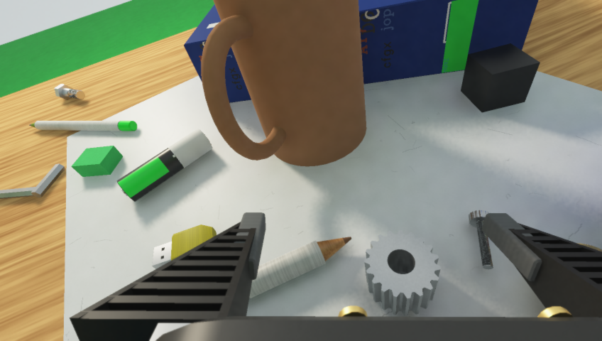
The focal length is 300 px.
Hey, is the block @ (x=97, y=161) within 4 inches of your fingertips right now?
no
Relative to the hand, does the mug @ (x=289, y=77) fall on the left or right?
left
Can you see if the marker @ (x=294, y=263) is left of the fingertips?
yes
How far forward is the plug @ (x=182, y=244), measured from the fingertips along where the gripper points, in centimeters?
4.2
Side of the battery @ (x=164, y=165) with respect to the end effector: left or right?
left
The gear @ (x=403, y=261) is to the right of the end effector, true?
yes
